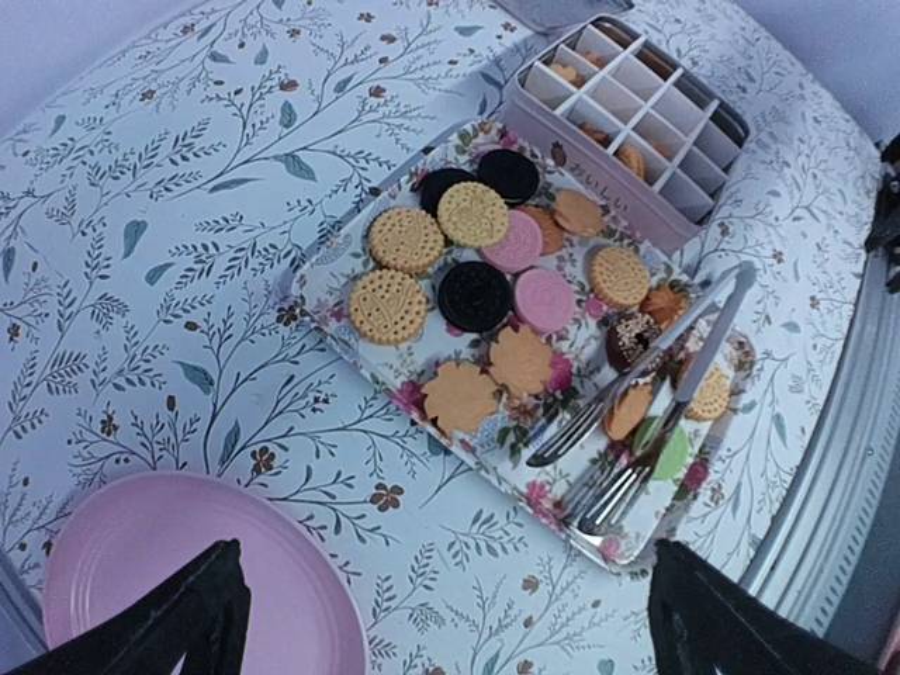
For the floral tray seen at (x=401, y=369) to end up at the pink plate seen at (x=135, y=530), does it shift right or left?
Answer:
left
Moving the tan flower-shaped cookie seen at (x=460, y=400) toward the pink plate seen at (x=135, y=530): is that a move to the left or to the right in this view?
Answer:
left
To land on the floral tray seen at (x=401, y=369), should the pink plate seen at (x=135, y=530) move up or down on screen?
Answer:
up
From the tan flower-shaped cookie, is the pink plate seen at (x=135, y=530) down or up in the frame?
Answer:
down
